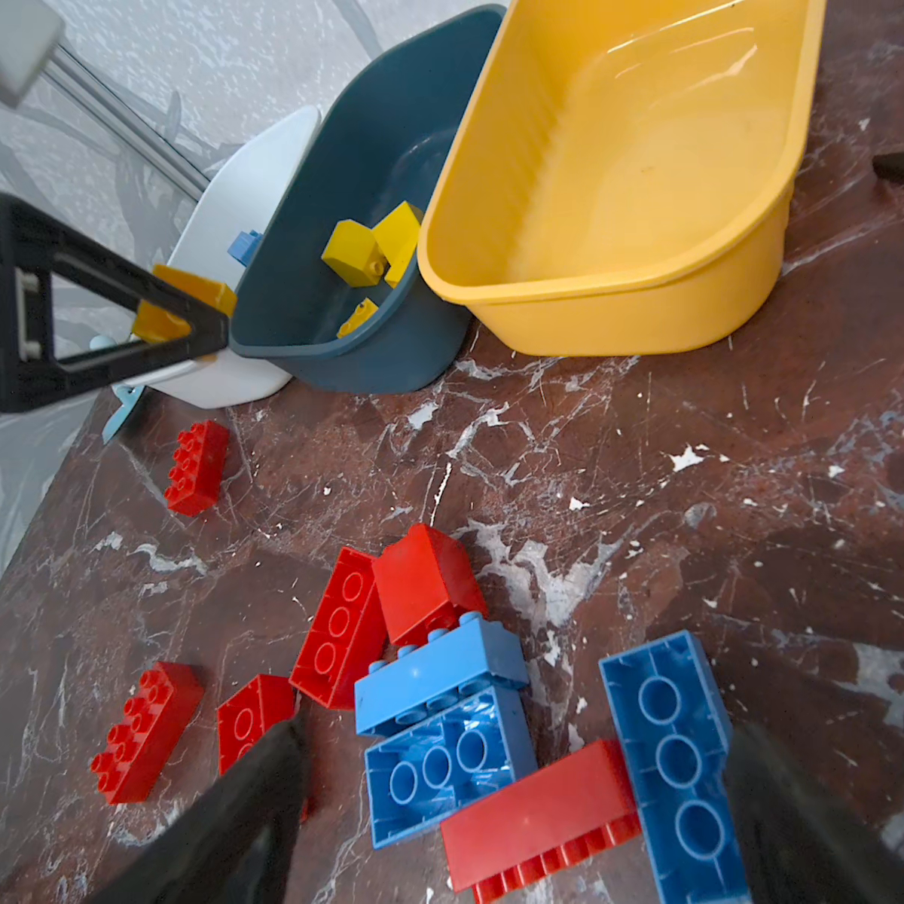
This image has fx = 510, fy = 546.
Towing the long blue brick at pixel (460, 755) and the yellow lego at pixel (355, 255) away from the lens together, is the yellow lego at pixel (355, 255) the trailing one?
No
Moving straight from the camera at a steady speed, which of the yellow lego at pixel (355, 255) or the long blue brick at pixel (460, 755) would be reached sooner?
The long blue brick
